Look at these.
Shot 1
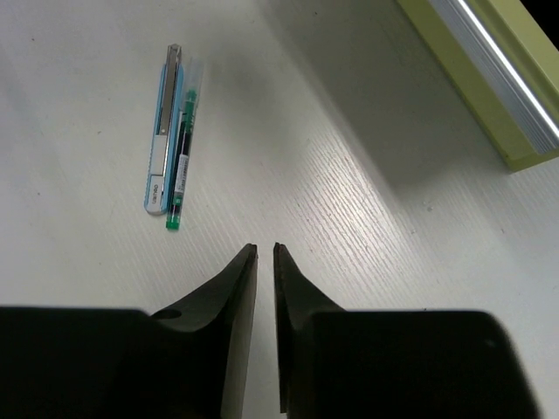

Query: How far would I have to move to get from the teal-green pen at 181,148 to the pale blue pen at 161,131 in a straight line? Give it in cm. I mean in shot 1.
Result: Close to 2.3 cm.
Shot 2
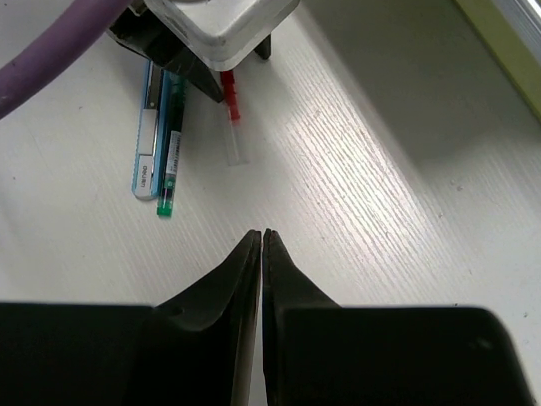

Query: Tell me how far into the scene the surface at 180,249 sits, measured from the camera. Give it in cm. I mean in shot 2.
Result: It's about 27.0 cm away.
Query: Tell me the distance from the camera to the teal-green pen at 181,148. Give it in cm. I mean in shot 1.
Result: The camera is 27.0 cm from the teal-green pen at 181,148.
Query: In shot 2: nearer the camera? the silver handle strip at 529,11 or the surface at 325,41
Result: The silver handle strip at 529,11 is nearer the lens.
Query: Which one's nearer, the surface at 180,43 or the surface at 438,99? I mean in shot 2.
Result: The surface at 180,43 is closer to the camera.
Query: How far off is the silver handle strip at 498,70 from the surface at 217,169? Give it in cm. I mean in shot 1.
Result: That's roughly 19.5 cm.
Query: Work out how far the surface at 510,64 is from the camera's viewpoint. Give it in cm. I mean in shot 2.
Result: 25.4 cm, roughly.
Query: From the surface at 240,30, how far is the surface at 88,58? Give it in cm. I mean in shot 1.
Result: 13.2 cm
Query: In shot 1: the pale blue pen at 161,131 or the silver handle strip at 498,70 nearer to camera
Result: I'd say the silver handle strip.
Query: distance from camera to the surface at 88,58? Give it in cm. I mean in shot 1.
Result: The surface at 88,58 sits about 28.8 cm away.
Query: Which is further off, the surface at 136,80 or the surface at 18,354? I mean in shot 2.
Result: The surface at 136,80 is further.
